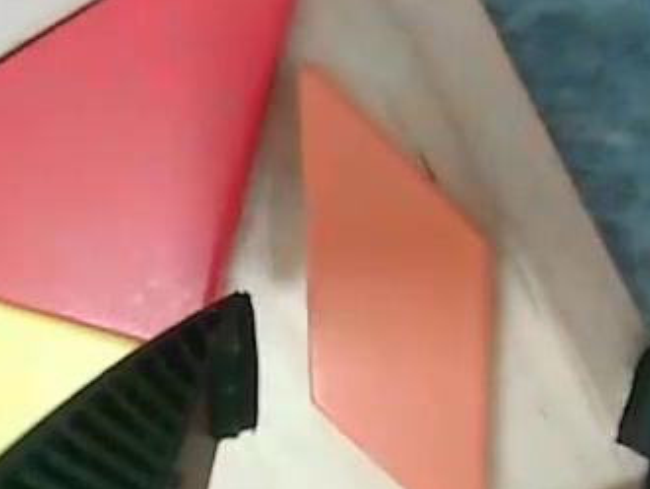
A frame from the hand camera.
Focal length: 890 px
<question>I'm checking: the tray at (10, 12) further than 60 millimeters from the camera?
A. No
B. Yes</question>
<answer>B</answer>
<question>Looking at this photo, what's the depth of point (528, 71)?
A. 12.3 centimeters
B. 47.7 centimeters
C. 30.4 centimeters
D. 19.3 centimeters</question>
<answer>A</answer>
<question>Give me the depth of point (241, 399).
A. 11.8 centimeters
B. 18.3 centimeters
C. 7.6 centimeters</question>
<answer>A</answer>
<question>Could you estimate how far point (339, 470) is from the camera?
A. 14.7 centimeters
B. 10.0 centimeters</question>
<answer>A</answer>
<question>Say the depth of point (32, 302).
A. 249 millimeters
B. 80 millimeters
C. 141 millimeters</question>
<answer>C</answer>
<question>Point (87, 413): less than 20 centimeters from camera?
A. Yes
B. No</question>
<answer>A</answer>
